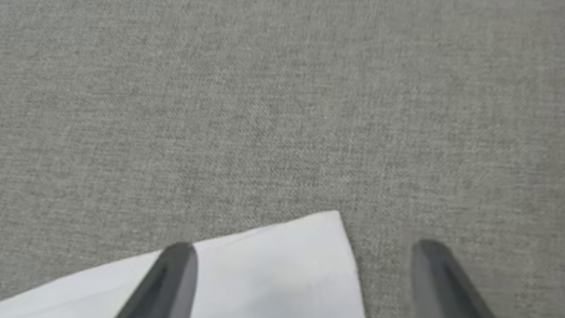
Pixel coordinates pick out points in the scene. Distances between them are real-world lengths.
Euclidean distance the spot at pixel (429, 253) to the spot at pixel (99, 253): 9.5 centimetres
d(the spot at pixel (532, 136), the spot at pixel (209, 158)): 8.8 centimetres
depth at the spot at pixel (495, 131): 13.8 centimetres
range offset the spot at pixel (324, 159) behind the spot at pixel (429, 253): 5.0 centimetres
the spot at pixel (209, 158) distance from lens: 15.5 centimetres
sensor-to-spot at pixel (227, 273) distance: 13.7 centimetres
